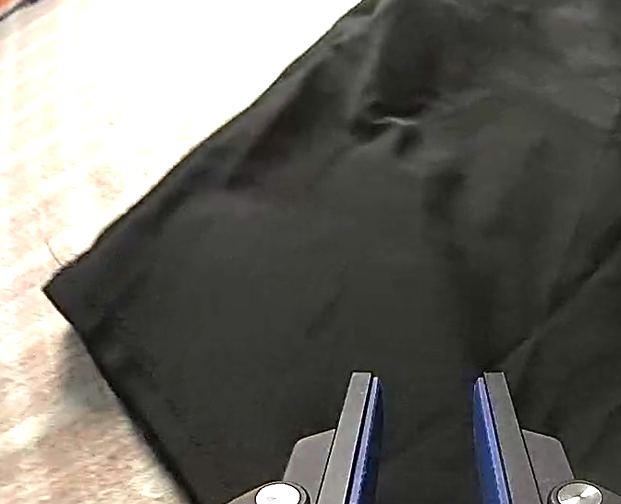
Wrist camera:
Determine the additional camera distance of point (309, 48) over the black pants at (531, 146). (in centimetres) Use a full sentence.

Point (309, 48) sits deeper in the scene than the black pants at (531, 146), by 5.4 centimeters.

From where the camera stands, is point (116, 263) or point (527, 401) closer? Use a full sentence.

Comparing point (116, 263) and point (527, 401), the smaller distance from the camera belongs to point (527, 401).

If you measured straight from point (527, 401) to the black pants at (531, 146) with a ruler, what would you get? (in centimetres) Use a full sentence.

The segment joining point (527, 401) and the black pants at (531, 146) has a length of 10.6 centimeters.

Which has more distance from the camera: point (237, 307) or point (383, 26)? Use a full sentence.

Given point (383, 26) and point (237, 307), the farther one from the lens is point (383, 26).

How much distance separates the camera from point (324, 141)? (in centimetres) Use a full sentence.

Looking through the camera, point (324, 141) is about 22.6 centimeters away.

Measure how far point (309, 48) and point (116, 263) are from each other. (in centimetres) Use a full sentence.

A straight line from point (309, 48) to point (116, 263) would be 13.7 centimeters long.

